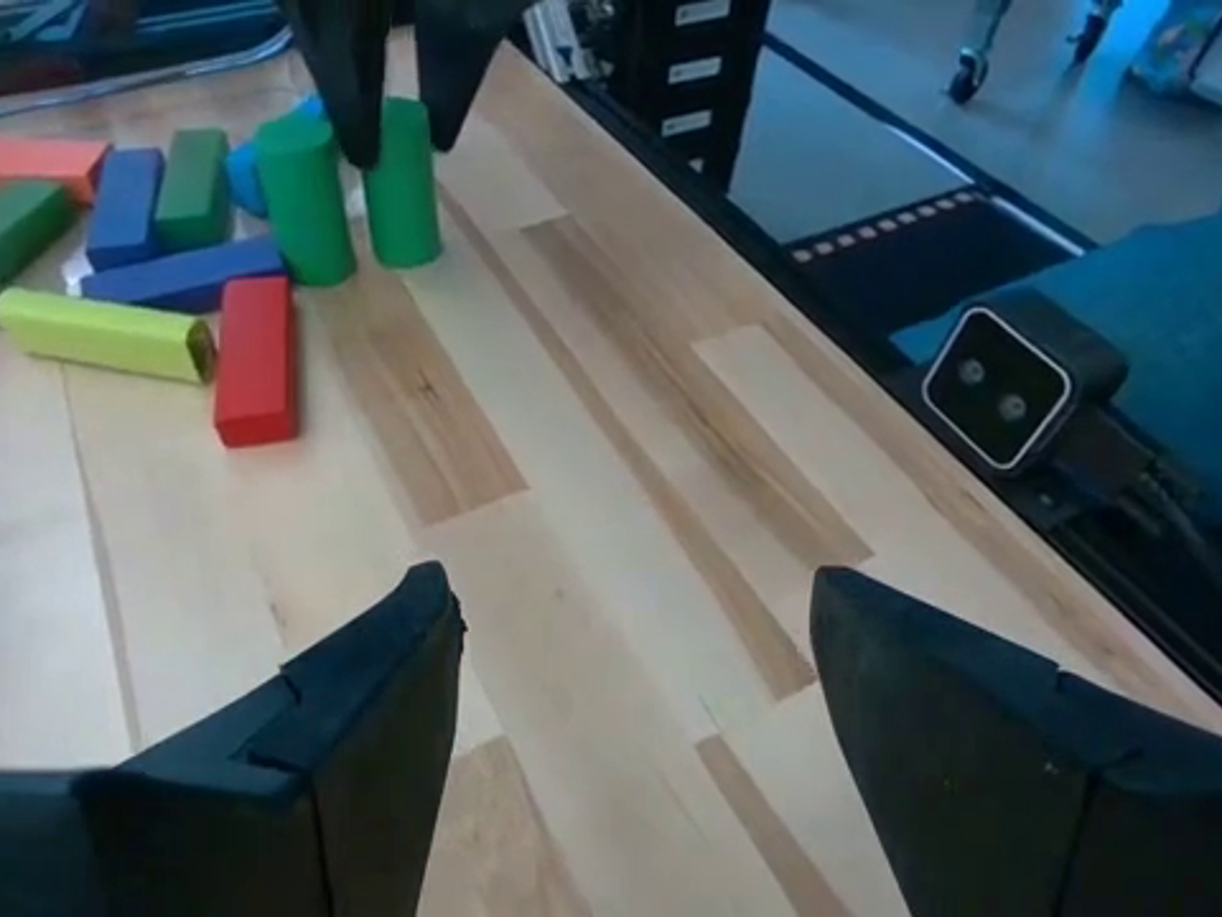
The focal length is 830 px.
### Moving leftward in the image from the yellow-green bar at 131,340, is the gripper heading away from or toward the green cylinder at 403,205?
away from

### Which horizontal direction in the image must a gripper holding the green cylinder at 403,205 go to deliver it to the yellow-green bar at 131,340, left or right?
left

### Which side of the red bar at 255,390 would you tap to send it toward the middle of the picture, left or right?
left

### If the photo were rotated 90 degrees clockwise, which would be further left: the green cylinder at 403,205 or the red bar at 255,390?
the red bar

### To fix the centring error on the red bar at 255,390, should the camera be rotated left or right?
left

